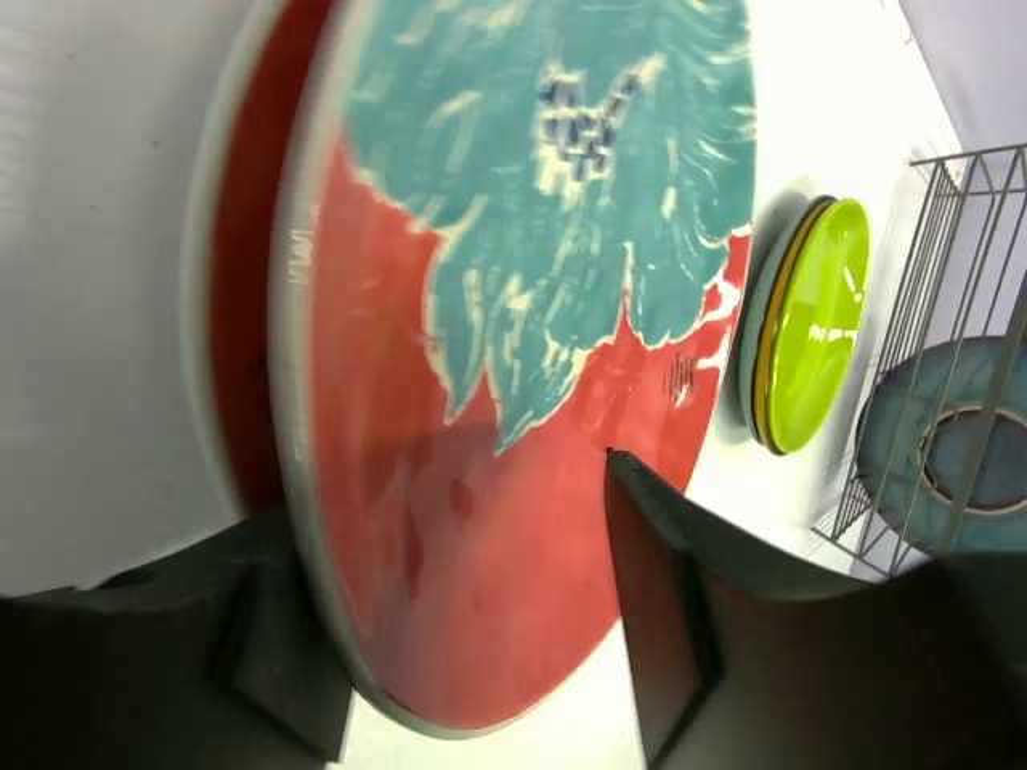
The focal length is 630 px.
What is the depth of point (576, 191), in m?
0.157
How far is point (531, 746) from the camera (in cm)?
28.7
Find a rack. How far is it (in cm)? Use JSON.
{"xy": [957, 289], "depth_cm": 76.0}
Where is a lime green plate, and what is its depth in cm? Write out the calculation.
Pixel: (814, 344)
Endpoints: (788, 453), (849, 200)
Apparent size = sqrt((849 - 788)^2 + (453 - 200)^2) = 260 px
Actual size: about 14.9 cm
Distance = focal length * actual size / apparent size = 630 * 14.9 / 260 = 36.1 cm
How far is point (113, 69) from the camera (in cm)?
10.3
